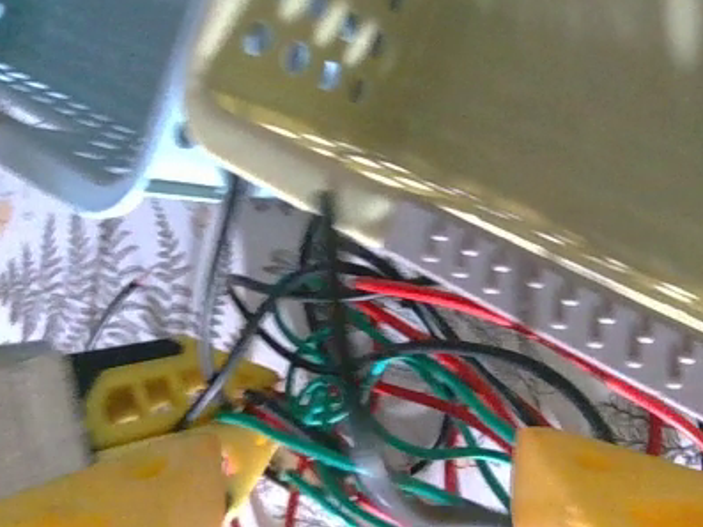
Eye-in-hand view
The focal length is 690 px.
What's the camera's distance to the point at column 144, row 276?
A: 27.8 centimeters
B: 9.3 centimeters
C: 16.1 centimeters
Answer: A
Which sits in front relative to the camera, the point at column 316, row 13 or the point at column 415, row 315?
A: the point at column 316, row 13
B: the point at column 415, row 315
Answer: A
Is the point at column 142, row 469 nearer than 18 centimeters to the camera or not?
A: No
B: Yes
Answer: B
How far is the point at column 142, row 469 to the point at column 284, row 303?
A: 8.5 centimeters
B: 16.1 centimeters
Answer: B
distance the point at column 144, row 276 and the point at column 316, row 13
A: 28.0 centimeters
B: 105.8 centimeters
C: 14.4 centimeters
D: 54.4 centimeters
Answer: C
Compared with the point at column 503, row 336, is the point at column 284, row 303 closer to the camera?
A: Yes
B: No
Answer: B
